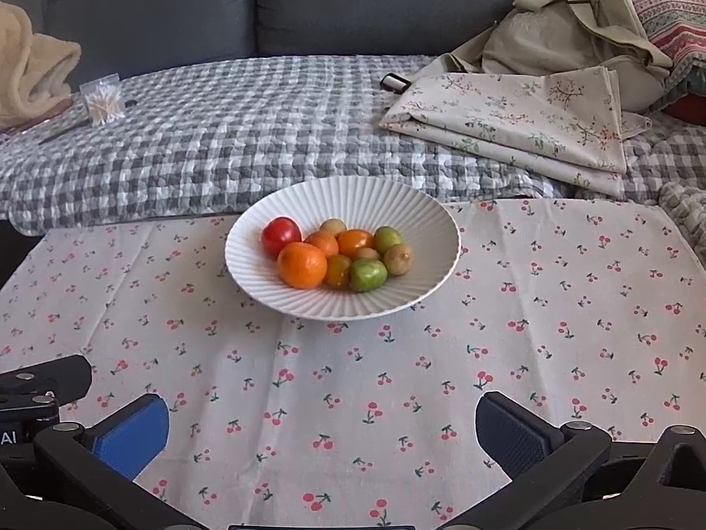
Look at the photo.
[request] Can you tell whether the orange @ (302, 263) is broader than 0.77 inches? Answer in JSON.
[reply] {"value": true}
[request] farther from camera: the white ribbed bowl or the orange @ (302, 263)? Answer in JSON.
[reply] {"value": "white ribbed bowl"}
